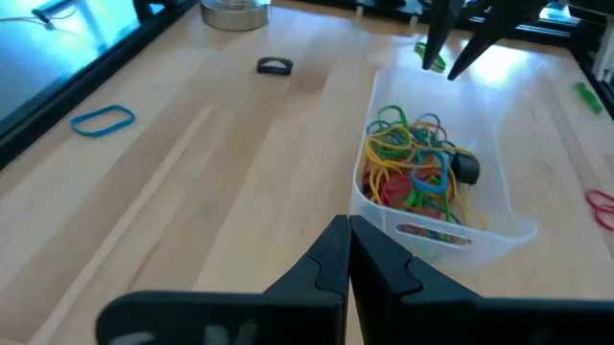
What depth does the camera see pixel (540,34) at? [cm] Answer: Approx. 58.4cm.
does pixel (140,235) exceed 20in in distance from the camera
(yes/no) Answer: No.
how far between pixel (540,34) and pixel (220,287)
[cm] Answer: Approx. 70.9cm.
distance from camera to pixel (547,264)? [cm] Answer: Approx. 29.1cm.
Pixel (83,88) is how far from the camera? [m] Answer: Approx. 0.393m.
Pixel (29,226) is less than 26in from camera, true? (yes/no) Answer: Yes.
